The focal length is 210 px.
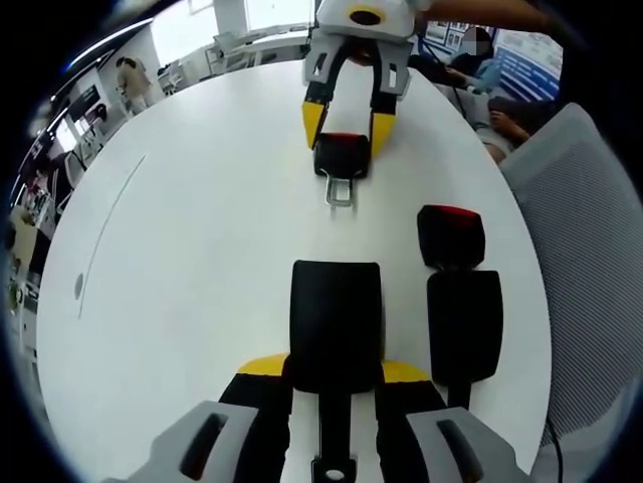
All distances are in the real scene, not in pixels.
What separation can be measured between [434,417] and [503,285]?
158mm

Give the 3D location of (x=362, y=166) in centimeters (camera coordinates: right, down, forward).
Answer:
(2.8, -8.2, 17.9)

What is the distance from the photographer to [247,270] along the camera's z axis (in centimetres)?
15.3

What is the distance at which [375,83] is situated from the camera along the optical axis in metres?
0.151

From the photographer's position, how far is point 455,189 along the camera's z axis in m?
0.188

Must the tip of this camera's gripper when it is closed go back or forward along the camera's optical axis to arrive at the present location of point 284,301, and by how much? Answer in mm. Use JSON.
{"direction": "forward", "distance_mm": 28}

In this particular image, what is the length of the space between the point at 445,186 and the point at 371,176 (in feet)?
0.263

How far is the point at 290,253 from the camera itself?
0.521ft

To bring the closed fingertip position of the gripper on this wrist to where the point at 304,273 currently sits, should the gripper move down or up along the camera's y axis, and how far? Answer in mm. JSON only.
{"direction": "up", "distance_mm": 50}

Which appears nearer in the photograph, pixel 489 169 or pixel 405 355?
pixel 405 355

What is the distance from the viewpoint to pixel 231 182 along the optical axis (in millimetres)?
191

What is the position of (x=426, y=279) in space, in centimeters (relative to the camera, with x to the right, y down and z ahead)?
(7.3, 1.7, 15.0)

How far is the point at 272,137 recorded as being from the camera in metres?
0.221

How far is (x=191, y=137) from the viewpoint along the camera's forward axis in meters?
0.240

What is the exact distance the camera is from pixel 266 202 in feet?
0.585

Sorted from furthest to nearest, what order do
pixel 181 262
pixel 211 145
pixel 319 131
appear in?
pixel 211 145 > pixel 319 131 > pixel 181 262

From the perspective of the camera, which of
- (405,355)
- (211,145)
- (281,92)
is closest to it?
(405,355)

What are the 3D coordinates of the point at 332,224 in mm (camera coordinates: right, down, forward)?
(1, -26, 169)

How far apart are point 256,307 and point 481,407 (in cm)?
19.7

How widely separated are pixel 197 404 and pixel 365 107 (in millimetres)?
393

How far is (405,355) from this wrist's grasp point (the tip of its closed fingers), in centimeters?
5.0

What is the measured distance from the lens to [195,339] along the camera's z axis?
0.130m

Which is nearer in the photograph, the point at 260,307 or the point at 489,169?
the point at 260,307

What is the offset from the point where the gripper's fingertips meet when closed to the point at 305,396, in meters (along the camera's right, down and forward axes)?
(-0.020, 0.033, 0.002)

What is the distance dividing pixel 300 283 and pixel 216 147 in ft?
0.759

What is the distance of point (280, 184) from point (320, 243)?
0.074 m
